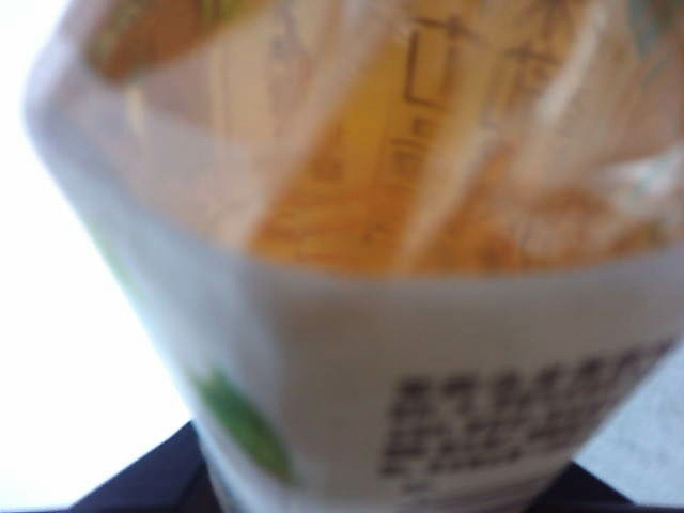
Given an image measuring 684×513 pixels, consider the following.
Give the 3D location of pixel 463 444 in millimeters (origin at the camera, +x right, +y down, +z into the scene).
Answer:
(20, 33, 86)

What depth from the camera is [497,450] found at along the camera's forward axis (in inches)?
3.13

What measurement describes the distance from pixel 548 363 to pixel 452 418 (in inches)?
8.29

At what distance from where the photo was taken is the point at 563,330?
0.959 feet

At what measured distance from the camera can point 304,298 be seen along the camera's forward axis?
0.27m

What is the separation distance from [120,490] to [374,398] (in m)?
0.17

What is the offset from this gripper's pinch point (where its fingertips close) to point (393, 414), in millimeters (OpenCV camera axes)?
(18, 38, 87)

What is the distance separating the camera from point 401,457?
0.10 metres

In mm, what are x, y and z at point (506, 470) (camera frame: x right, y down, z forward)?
(24, 32, 74)

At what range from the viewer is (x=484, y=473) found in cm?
7.7

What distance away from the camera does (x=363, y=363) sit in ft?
0.82

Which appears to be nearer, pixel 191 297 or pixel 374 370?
pixel 374 370

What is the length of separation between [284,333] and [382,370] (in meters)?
0.05

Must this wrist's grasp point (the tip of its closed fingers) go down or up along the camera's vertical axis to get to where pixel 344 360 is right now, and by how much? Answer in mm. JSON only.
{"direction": "down", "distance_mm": 24}

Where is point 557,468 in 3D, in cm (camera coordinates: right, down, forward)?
(3.2, 3.3, 7.5)

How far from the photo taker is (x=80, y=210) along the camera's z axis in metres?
0.40

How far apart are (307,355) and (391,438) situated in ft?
0.25

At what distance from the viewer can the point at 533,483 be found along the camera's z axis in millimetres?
73

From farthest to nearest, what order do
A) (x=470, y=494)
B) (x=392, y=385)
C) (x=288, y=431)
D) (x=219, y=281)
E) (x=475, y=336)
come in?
(x=475, y=336), (x=219, y=281), (x=392, y=385), (x=288, y=431), (x=470, y=494)

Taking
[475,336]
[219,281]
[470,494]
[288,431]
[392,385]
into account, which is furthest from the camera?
[475,336]

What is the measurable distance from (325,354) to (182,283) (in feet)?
0.30

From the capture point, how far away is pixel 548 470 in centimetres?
7.8

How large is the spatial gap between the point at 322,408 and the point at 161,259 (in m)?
0.14

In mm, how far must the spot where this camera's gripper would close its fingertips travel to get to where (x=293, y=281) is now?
160

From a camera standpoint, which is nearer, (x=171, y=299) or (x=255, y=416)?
(x=255, y=416)

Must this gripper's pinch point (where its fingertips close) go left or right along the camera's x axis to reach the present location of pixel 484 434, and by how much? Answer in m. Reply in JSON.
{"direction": "right", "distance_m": 0.022}

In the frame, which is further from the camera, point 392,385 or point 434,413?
point 392,385
